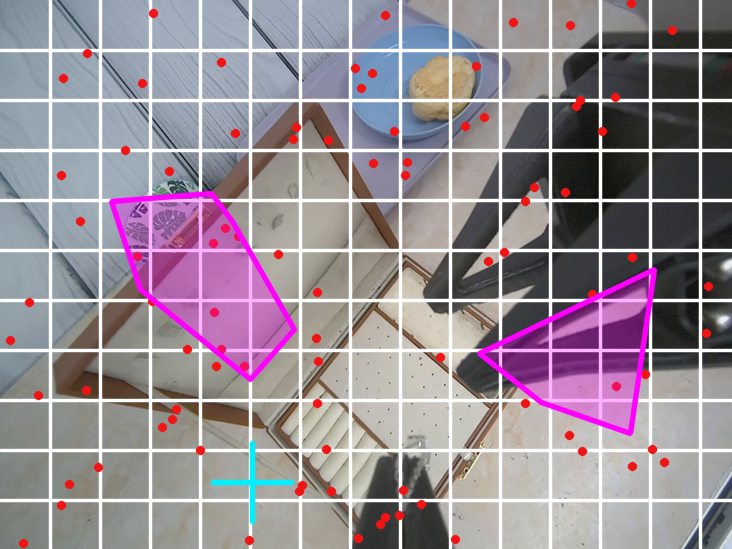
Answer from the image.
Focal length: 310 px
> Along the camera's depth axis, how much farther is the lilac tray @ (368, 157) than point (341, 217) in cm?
17.1 cm
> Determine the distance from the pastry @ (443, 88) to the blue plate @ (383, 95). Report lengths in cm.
10.6 cm
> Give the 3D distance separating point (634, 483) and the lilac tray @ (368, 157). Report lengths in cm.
48.0 cm
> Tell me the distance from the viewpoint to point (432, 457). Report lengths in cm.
26.6 cm
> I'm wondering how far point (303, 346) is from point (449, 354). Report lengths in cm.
15.3 cm
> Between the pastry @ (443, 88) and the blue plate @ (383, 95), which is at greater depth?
the blue plate
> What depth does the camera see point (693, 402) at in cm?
28.3 cm
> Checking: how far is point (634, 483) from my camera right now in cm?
27.3 cm
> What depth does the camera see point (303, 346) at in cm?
32.9 cm
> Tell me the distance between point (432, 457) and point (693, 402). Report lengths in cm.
28.0 cm
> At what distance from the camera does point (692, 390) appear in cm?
28.7 cm
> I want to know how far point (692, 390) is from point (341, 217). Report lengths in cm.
39.6 cm
